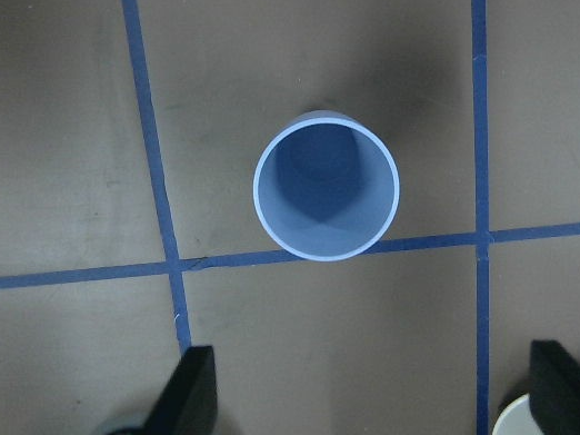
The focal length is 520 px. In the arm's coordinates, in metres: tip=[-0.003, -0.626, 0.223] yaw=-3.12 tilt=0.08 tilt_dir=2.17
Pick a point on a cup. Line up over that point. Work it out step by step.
Cup: at (327, 186)
Spot straight below the gripper: (337, 203)
Offset right in the image: about -0.006 m
Offset up in the image: about 0.005 m
Image right, in the arm's axes = (cos(yaw), sin(yaw)) = (cos(-3.12), sin(-3.12)) = (-1.000, -0.022)
Image up, in the arm's axes = (-sin(yaw), cos(yaw)) = (0.022, -1.000)
Move = offset right * image right + offset up * image up = -0.006 * (-1.000, -0.022) + 0.005 * (0.022, -1.000) = (0.006, -0.005) m
Goal = tip + move = (-0.003, -0.626) + (0.006, -0.005) = (0.003, -0.631) m
Distance to move = sqrt(0.006^2 + (-0.005)^2) = 0.008 m
Lined up before the move (within 0.02 m)? 0.008 < 0.02, so yes
